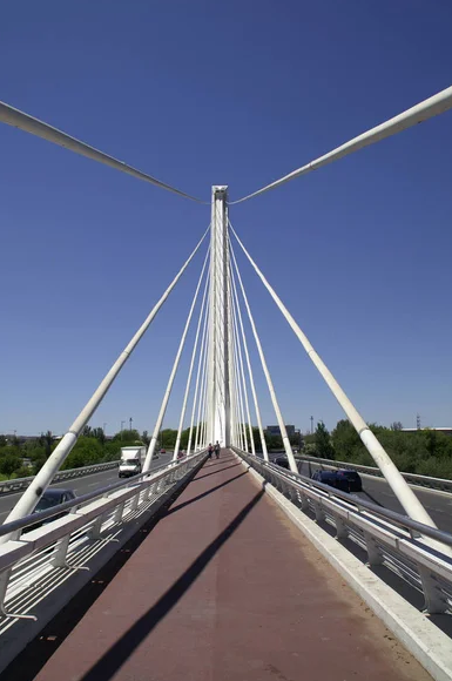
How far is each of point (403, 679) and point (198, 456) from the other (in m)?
30.3

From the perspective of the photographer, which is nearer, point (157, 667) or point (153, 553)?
point (157, 667)

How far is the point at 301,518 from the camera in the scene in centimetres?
1047

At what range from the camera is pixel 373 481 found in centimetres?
3338

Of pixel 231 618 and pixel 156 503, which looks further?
pixel 156 503

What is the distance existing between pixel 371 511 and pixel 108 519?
456 cm

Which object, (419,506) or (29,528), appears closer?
(419,506)

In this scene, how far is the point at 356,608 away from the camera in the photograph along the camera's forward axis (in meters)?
5.15

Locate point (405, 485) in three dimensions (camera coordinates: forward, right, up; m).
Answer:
(7.56, 2.44, -1.97)

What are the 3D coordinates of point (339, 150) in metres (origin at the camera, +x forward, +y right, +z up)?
(9.34, 1.92, 3.19)

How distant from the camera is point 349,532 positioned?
27.0 feet

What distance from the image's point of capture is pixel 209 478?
23.0 metres

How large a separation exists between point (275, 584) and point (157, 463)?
5371 cm

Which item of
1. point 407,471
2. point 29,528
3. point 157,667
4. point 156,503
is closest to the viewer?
point 157,667

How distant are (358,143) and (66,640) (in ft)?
24.8

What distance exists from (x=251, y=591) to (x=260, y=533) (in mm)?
3820

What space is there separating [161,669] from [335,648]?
1313mm

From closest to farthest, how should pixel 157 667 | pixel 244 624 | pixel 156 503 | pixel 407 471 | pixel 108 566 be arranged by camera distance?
pixel 157 667 → pixel 244 624 → pixel 108 566 → pixel 156 503 → pixel 407 471

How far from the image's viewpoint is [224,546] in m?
8.51

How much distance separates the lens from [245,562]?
7325 millimetres

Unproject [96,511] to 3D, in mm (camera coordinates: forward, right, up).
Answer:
(7201, -1672, -2211)

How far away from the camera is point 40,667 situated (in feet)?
12.6

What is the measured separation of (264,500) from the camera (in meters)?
15.0
